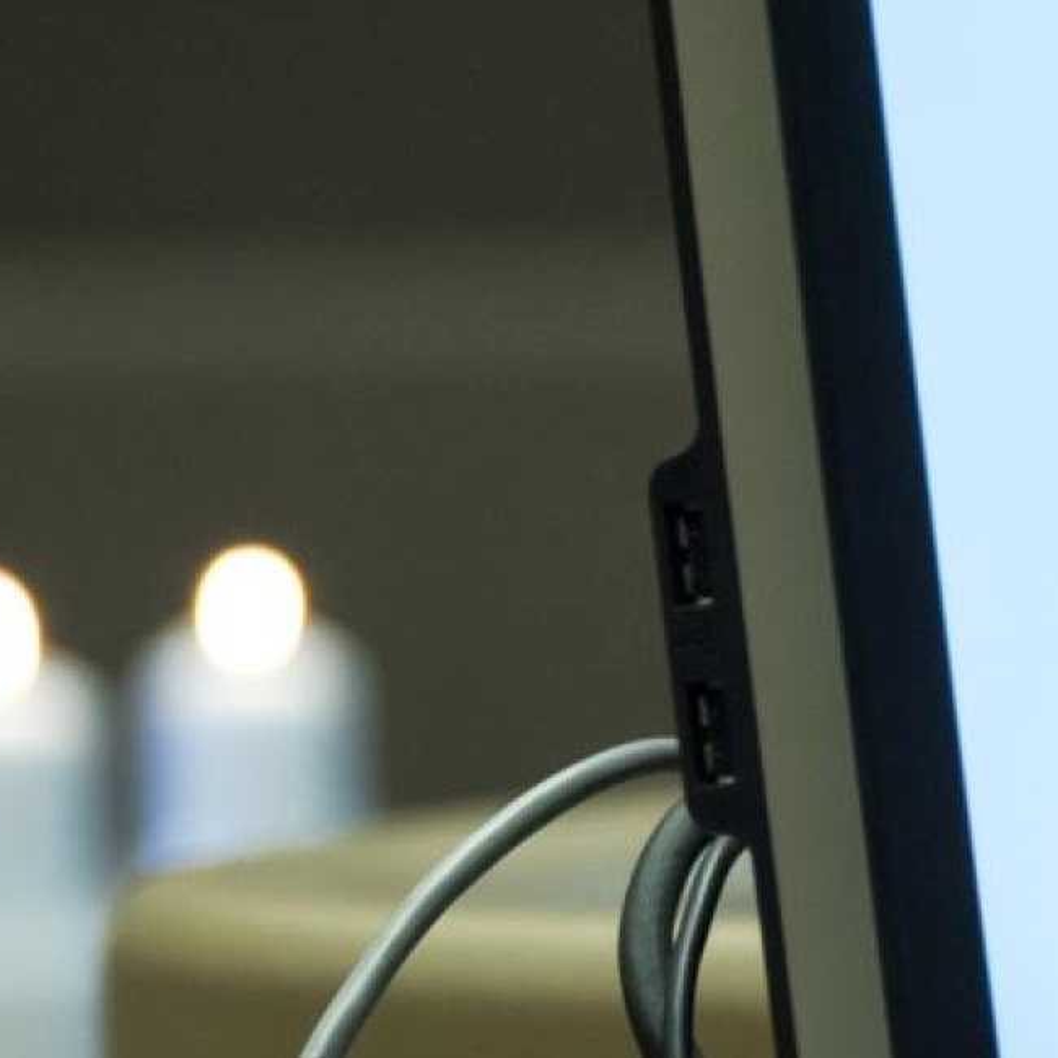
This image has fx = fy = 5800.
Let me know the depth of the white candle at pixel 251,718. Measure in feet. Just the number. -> 5.8
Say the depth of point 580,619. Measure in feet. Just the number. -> 7.7
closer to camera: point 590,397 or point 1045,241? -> point 1045,241
